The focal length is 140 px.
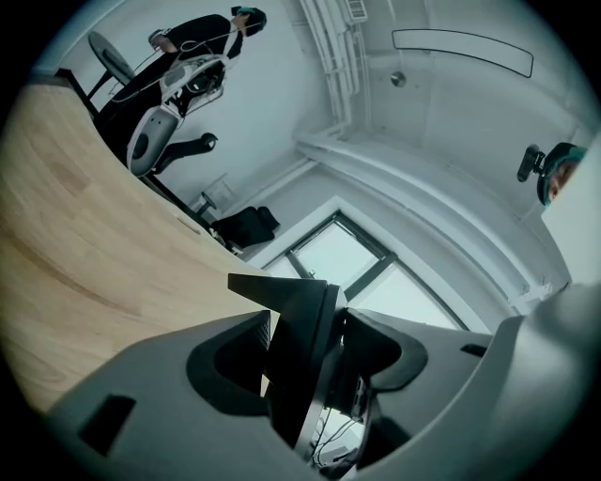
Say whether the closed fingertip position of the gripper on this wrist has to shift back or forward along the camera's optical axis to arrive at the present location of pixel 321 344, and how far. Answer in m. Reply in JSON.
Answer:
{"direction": "back", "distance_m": 0.043}

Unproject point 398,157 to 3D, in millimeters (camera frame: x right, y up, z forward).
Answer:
(1304, 1164, 1596)

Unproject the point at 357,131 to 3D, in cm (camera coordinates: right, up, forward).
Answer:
(95.1, 199.0, 210.6)

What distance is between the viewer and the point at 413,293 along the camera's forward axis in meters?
1.222

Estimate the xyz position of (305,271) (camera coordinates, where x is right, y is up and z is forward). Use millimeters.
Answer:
(14, -372, 1680)

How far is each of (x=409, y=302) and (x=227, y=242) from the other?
1788mm

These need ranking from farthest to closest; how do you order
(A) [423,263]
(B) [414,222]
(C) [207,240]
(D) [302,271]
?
1. (D) [302,271]
2. (B) [414,222]
3. (A) [423,263]
4. (C) [207,240]

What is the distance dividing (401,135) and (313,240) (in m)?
2.137

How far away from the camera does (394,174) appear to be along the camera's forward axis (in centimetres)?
102.9

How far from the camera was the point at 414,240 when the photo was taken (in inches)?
45.92

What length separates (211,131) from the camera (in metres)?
1.316

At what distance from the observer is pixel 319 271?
1.676m

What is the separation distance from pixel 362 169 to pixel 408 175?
54.4 centimetres

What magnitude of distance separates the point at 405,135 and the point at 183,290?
9.280 ft

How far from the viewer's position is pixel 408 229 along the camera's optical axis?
1.235m

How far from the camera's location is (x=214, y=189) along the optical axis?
176.3 cm

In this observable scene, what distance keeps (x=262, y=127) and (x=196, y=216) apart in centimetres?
151.7

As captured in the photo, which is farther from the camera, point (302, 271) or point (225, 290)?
point (302, 271)

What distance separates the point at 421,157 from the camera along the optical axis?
1487 mm

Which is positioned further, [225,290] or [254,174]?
[254,174]

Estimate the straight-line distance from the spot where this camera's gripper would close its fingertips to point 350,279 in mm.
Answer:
1534

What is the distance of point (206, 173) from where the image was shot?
160.8cm

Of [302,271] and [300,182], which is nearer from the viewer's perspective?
[302,271]

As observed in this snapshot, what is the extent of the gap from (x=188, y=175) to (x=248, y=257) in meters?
1.384

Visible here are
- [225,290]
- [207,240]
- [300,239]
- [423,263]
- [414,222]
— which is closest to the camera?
[225,290]

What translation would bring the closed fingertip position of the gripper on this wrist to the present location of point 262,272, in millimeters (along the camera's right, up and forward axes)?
(-285, -157, 793)

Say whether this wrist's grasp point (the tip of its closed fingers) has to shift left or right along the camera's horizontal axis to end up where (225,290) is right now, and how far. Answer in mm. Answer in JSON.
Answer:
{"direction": "left", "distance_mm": 275}
